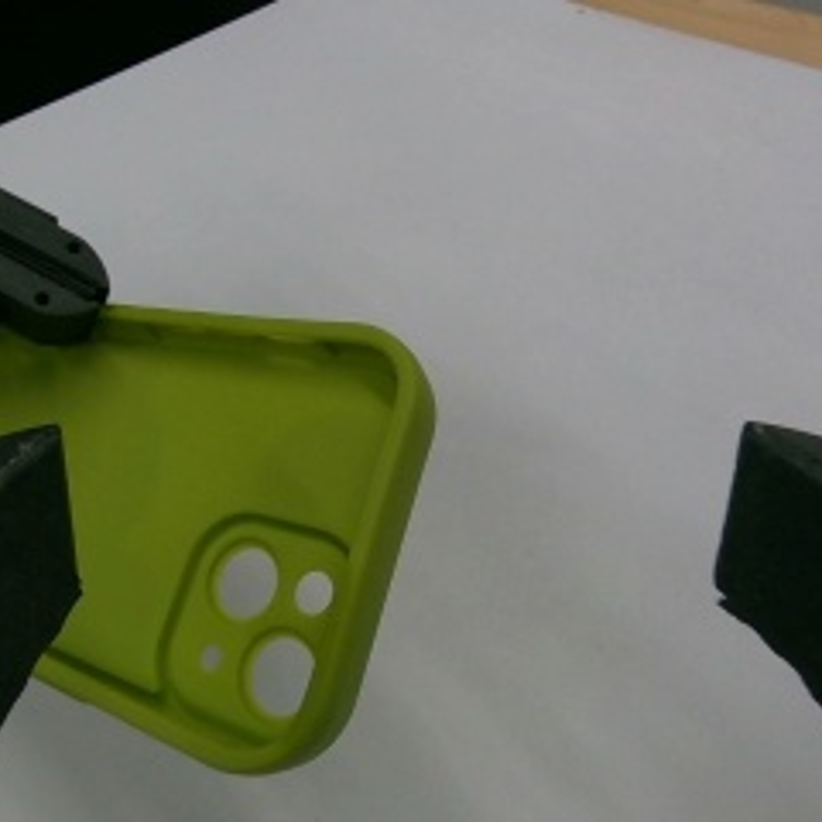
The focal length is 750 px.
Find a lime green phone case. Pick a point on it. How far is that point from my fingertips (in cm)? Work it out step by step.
Where the fingertips would meet: pixel (386, 453), depth ≈ 11.2 cm
Lime green phone case: pixel (244, 422), depth ≈ 14.4 cm
Ahead = object depth − fingertip depth = 14.4 − 11.2 = 3.2 cm
Right of the fingertips ≈ -2.5 cm
Down from the fingertips ≈ -0.4 cm
Straight-line distance = √(ahead² + right² + down²) = √(3.2² + (-2.5)² + (-0.4)²) = 4.1 cm
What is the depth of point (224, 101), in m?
0.454
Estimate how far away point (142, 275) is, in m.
0.350
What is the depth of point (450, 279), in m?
0.311
